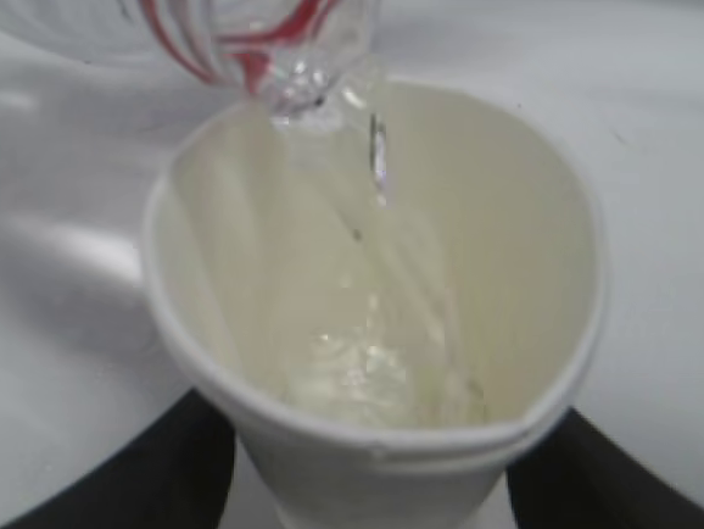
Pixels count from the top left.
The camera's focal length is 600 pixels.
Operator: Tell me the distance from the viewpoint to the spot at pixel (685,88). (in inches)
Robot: 10.4
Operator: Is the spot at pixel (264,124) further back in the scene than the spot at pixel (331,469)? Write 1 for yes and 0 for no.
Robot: 1
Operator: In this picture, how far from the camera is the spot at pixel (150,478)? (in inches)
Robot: 3.3
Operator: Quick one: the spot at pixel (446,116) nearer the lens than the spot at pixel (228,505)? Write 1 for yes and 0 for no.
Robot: 1
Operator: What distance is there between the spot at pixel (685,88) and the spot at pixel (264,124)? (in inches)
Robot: 9.2
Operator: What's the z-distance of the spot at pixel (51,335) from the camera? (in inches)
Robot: 7.5
